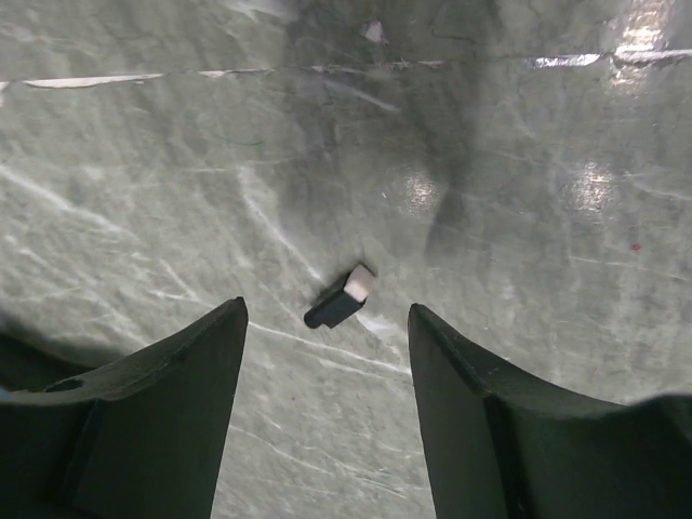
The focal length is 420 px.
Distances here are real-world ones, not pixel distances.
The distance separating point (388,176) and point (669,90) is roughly 8 cm.
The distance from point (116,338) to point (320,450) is 15 cm.
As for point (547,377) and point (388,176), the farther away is point (547,377).
